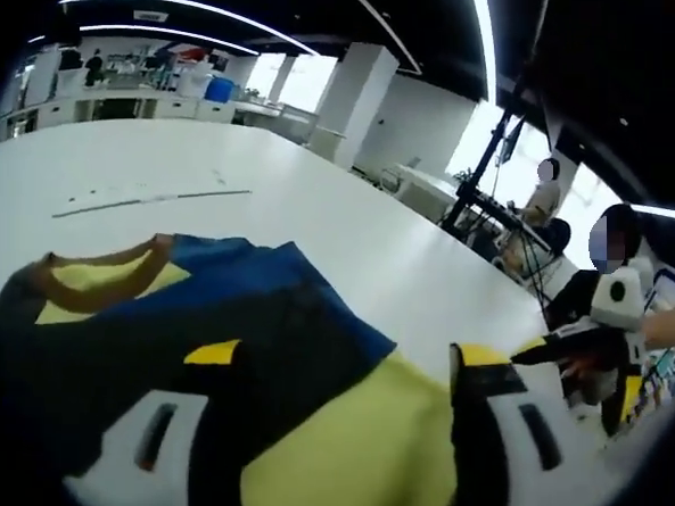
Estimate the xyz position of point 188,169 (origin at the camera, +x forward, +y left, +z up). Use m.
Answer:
(0.316, 0.242, 0.131)

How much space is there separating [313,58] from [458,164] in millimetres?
4520

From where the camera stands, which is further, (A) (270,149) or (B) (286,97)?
(B) (286,97)

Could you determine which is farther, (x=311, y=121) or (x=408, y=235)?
(x=311, y=121)

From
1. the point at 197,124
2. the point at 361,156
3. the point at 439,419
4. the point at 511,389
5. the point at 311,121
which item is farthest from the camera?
the point at 361,156

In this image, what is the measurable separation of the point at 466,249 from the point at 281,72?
712.3 centimetres

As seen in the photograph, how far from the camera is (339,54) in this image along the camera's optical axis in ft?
14.035

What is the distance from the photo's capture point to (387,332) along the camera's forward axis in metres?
0.203

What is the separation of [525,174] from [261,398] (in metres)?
5.006

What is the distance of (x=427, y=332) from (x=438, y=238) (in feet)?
1.146

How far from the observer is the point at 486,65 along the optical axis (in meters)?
1.952

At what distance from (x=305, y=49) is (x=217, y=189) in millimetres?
6541

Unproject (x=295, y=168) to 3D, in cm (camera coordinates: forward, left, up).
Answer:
(53.1, 9.9, 19.6)

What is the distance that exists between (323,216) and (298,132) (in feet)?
7.880

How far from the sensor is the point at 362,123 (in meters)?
4.110

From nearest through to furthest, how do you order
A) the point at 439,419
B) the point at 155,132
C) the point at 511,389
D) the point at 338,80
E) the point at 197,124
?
the point at 511,389 → the point at 439,419 → the point at 155,132 → the point at 197,124 → the point at 338,80

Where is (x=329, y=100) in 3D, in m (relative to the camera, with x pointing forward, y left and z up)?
(3.912, 0.172, 2.900)

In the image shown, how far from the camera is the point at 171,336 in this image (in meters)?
0.113

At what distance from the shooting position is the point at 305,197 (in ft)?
1.324

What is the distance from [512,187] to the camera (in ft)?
11.419

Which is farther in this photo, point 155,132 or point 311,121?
point 311,121

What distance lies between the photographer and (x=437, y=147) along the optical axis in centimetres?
425.1

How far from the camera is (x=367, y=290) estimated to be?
0.809 feet
